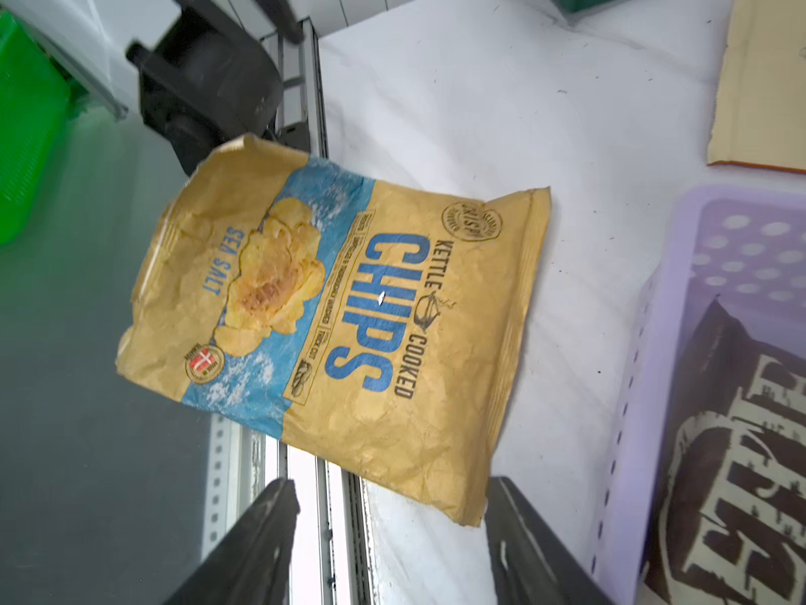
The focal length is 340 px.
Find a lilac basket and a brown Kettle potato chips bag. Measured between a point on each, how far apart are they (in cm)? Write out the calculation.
Lilac basket: at (788, 255), depth ≈ 17.2 cm
Brown Kettle potato chips bag: at (331, 297), depth ≈ 25.5 cm
Offset across the image ≈ 24.8 cm
Depth offset = 25.5 - 17.2 = 8.3 cm
Straight-line distance = sqrt(offset across the image^2 + depth offset^2) = sqrt(24.8^2 + 8.3^2) = 26.2 cm
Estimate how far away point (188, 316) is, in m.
0.265
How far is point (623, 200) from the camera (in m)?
0.260
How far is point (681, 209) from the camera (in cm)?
16.5
